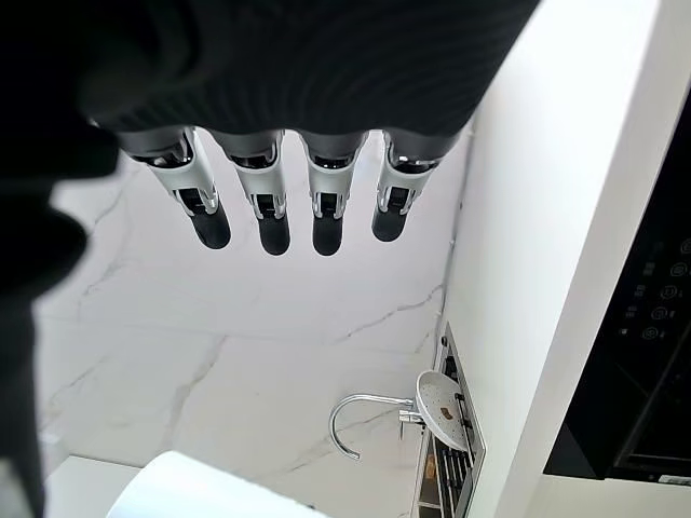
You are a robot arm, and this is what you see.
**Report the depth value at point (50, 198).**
5.5 cm

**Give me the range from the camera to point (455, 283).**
60.0 cm

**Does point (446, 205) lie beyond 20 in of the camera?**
yes

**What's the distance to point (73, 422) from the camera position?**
86.8 cm

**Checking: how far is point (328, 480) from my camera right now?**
85.2 cm

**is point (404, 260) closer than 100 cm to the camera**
yes

